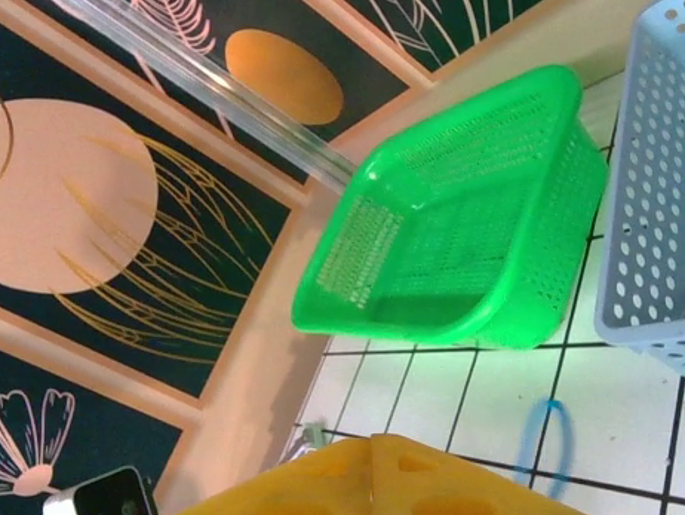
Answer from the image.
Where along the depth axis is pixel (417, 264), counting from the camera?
27.7 inches.
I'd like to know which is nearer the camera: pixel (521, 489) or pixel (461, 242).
Pixel (521, 489).
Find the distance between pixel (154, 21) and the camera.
31.4 inches.
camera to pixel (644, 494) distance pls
13.6 inches.
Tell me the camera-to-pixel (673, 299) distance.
14.7 inches.
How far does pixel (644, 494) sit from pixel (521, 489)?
13.3 inches.
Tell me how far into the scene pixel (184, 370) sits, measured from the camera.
31.0 inches.
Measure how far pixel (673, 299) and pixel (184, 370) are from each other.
23.9 inches.
